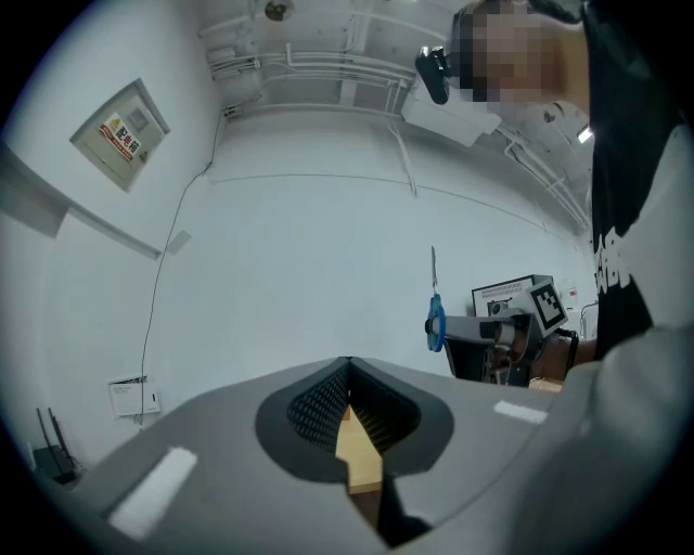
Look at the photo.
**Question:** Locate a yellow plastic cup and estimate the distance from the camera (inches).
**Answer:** Not in frame

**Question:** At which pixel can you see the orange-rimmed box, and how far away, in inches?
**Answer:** Not visible

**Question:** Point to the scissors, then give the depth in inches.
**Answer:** <436, 320>, 7 inches

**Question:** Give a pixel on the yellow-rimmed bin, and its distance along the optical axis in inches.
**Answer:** Not found

